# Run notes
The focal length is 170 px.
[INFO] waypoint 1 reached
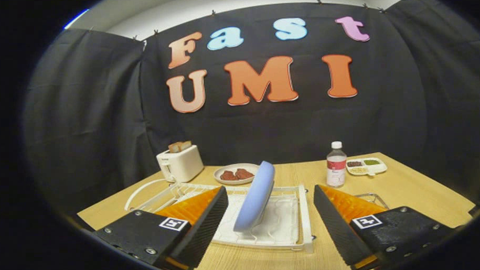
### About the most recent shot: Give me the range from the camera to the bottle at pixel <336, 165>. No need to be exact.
17 inches.

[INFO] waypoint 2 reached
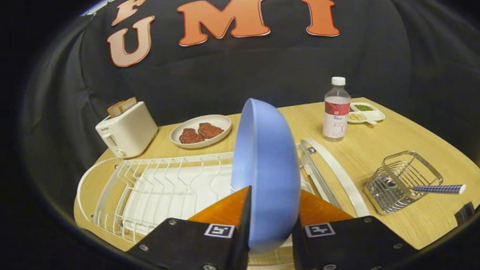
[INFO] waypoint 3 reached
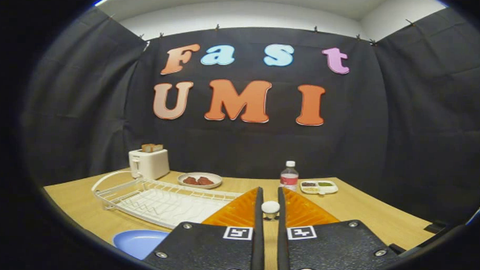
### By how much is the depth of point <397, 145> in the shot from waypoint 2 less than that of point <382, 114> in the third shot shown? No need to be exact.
20 inches.

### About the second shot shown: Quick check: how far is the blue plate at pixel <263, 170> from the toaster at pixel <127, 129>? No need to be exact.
20 inches.

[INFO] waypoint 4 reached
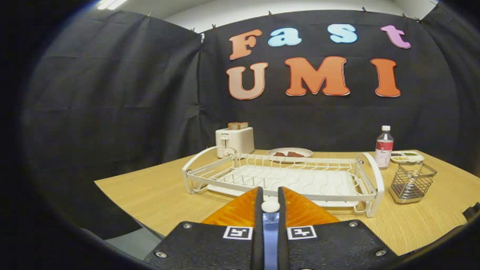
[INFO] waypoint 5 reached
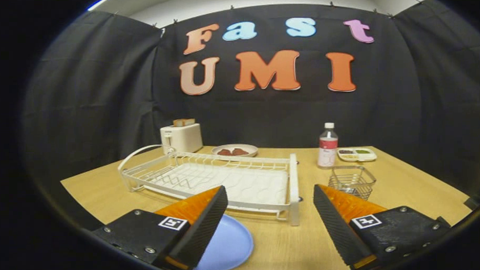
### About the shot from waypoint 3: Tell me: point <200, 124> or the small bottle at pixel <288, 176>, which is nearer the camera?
The small bottle at pixel <288, 176>.

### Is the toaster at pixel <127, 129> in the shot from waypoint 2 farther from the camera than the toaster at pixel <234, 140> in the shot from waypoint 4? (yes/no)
No.

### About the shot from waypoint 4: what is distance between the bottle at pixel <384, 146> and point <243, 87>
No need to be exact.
35 inches.

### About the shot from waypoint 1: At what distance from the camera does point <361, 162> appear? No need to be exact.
22 inches.

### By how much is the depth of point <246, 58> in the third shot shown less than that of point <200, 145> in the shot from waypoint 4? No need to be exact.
11 inches.

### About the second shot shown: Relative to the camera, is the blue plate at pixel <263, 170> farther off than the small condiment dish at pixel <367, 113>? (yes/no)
No.

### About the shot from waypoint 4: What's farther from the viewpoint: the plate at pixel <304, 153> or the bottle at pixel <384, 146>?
The plate.

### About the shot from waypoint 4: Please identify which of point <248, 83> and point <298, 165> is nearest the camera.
Point <298, 165>.

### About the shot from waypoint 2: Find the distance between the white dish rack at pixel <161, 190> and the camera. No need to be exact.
13 inches.

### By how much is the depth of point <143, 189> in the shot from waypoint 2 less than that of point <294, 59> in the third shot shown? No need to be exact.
21 inches.

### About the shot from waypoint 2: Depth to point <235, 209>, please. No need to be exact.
4 inches.

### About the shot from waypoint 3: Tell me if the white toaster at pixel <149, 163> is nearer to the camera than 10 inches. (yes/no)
No.

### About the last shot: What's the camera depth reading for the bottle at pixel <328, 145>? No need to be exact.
19 inches.

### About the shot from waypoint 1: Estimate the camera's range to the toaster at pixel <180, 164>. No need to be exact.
27 inches.

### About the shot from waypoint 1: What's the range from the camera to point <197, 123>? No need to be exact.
37 inches.

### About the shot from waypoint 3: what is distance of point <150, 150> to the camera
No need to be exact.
31 inches.

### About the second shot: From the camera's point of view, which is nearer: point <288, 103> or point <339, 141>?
Point <339, 141>.

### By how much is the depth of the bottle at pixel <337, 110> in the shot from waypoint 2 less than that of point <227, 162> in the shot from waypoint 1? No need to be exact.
23 inches.

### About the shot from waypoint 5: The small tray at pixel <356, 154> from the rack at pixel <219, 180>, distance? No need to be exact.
21 inches.

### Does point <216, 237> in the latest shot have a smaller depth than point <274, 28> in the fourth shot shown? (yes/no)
Yes.

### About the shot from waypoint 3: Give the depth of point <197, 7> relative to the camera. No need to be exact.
44 inches.

